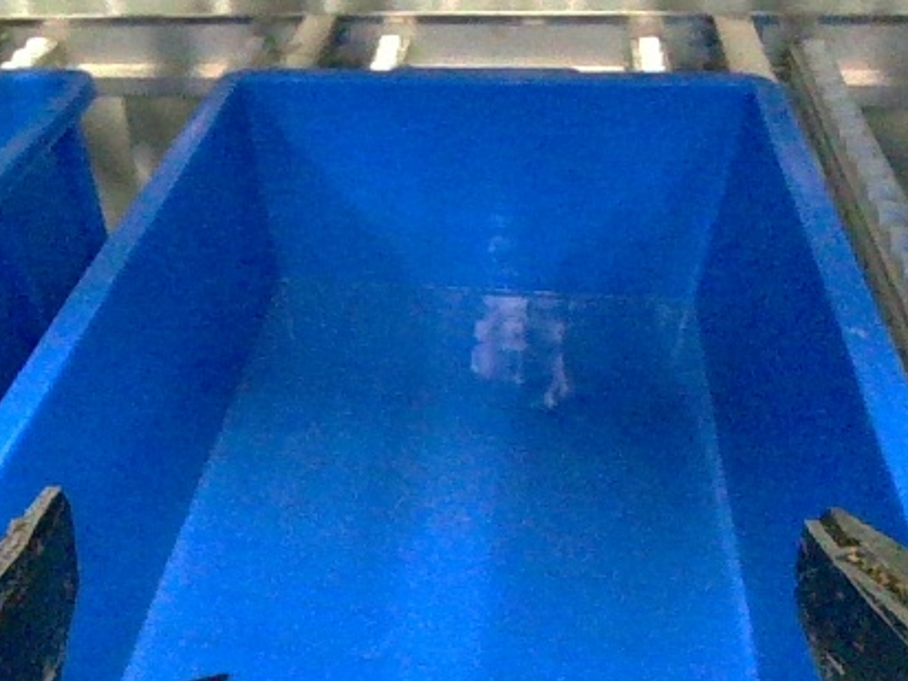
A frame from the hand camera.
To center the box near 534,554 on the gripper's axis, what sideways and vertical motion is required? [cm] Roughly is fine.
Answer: It's 9 cm right and 28 cm down.
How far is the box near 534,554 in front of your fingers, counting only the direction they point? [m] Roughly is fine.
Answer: I'd say 0.29 m.
